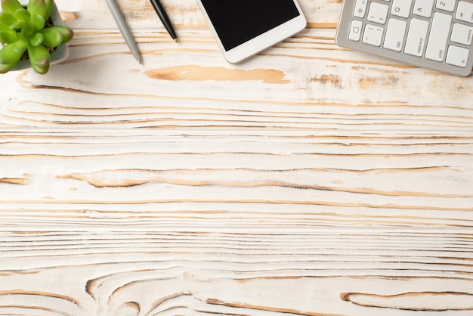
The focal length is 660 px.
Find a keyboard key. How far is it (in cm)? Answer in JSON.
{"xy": [438, 36], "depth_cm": 56.8}
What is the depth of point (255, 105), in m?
0.576
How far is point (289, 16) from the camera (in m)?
0.570
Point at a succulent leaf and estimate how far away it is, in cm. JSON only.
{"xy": [39, 58], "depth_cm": 50.9}
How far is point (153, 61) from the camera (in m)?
0.573
